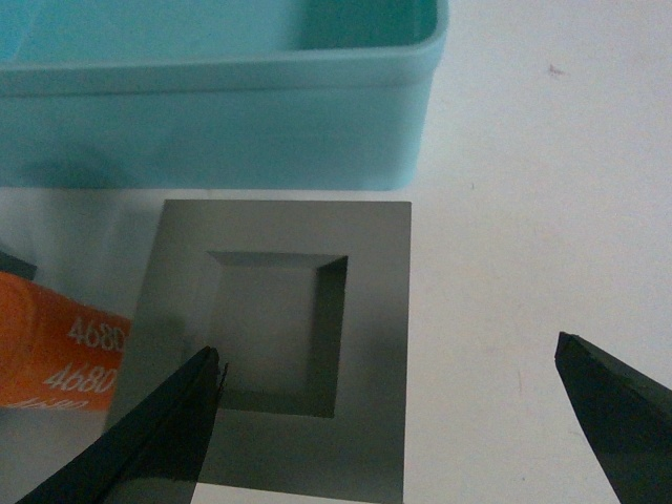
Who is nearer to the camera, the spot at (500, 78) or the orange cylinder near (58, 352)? The orange cylinder near (58, 352) is closer.
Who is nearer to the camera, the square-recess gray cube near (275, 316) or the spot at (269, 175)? The square-recess gray cube near (275, 316) is closer.
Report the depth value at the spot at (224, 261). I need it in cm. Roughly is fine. 15 cm from the camera.
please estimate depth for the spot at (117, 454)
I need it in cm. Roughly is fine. 7 cm from the camera.
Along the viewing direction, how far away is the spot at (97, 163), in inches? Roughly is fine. Approximately 9 in.
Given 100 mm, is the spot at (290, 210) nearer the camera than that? No
